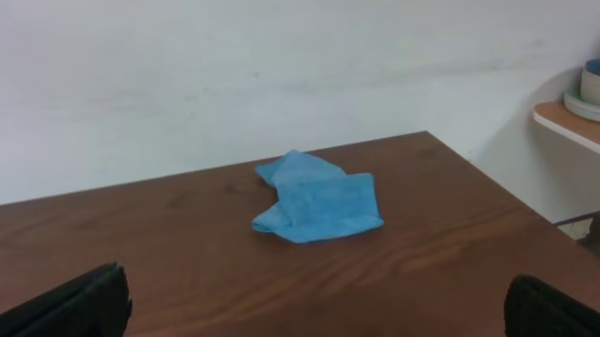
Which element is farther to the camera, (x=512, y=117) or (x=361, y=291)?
(x=512, y=117)

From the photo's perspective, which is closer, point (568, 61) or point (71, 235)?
point (71, 235)

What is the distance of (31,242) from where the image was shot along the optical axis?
585mm

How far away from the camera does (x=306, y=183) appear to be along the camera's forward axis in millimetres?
621

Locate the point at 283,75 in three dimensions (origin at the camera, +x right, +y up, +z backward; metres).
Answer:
(-0.031, 0.177, -0.736)

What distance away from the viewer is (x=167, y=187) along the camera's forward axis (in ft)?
2.30

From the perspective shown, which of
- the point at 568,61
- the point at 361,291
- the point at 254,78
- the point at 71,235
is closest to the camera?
the point at 361,291

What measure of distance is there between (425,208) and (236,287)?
12.75 inches

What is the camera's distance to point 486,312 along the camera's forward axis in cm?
46.2

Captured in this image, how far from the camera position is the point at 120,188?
0.70 meters

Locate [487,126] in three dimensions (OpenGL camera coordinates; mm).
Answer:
(470, 104, -951)

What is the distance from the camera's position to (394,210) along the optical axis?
2.079ft

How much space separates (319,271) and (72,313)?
1.532 ft

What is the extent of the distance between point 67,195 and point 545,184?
121.1cm

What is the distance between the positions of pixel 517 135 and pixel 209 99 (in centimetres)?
78.9

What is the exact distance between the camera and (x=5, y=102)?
62.5cm

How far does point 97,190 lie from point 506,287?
0.66 m

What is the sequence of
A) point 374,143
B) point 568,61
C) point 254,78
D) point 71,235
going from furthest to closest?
point 568,61
point 374,143
point 254,78
point 71,235

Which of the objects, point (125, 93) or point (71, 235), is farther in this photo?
point (125, 93)

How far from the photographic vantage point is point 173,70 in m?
0.68

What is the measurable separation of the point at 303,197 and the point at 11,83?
488 millimetres

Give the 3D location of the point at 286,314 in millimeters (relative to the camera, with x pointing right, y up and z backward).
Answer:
(-15, -173, -467)

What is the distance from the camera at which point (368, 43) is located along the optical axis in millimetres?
757
